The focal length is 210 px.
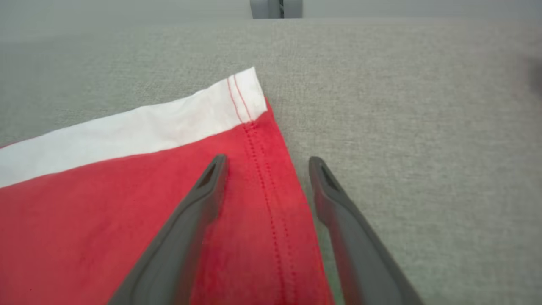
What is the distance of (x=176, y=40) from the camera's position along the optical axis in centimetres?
19.8

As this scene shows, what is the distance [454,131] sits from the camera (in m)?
0.12

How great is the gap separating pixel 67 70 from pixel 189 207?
233 mm

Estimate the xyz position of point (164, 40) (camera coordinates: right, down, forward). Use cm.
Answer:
(-10.4, -10.8, 20.1)

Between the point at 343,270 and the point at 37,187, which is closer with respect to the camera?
the point at 343,270

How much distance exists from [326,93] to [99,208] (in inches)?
5.91

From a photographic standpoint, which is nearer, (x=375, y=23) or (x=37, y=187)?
(x=37, y=187)

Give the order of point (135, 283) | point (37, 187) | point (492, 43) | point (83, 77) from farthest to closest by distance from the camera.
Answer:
point (83, 77) > point (492, 43) > point (37, 187) > point (135, 283)

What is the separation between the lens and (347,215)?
0.07 m

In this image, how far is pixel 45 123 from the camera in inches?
6.30

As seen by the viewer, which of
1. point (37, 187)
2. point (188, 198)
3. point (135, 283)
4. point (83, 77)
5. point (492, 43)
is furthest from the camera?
point (83, 77)

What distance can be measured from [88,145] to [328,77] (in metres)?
0.16

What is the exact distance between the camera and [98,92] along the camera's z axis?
0.17m

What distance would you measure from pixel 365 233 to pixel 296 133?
0.237 ft

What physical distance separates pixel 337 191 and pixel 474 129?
0.10m

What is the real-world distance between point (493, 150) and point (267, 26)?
19.2 centimetres

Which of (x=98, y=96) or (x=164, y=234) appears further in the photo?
(x=98, y=96)

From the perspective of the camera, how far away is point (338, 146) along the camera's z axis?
0.394ft

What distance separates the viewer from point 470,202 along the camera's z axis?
0.10 meters

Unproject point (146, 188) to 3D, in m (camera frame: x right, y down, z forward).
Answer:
(-0.068, 0.021, 0.114)

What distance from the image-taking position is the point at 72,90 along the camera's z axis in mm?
178

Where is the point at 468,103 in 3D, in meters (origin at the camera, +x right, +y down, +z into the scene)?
(0.126, -0.030, 0.127)

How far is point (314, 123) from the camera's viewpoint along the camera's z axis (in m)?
0.13
